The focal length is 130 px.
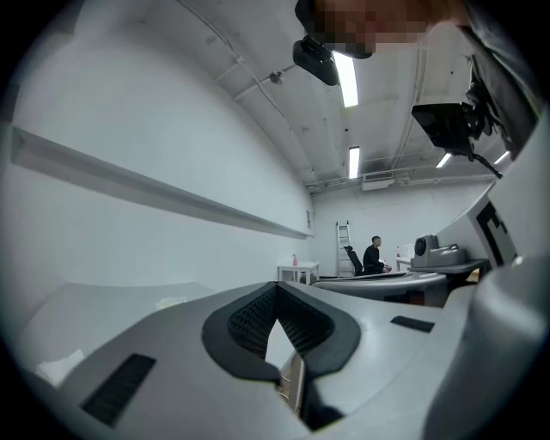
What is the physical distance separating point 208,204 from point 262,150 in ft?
4.561

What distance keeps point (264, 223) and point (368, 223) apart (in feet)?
11.880

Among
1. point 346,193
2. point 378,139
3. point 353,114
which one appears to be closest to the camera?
point 353,114

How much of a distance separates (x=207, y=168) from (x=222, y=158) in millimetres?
245

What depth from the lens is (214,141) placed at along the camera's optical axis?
116.2 cm

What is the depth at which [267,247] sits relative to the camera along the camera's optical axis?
2.064 m

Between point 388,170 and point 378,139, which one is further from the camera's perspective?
point 388,170

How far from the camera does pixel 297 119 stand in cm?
207.0

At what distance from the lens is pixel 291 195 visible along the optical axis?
2.916m

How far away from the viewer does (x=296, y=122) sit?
2152mm

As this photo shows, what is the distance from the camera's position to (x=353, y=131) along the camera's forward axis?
224.2 centimetres

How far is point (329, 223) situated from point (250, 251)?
3411mm

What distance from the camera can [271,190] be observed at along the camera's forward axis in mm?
2102

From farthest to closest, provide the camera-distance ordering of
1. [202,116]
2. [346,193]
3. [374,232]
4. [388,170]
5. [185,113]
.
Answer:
[346,193], [374,232], [388,170], [202,116], [185,113]

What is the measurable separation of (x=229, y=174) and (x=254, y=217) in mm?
657

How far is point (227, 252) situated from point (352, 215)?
13.477ft

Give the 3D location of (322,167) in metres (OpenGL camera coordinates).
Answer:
(1.355, 1.508, -3.426)

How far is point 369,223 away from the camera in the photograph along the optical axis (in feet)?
12.065

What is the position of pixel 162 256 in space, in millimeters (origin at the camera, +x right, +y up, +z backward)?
(-855, -280, -785)

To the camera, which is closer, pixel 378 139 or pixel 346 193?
pixel 378 139

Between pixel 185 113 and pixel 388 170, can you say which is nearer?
pixel 185 113

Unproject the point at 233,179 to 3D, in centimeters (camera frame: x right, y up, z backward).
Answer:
(-46.7, 45.5, -137.1)

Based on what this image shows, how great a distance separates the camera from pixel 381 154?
106.89 inches
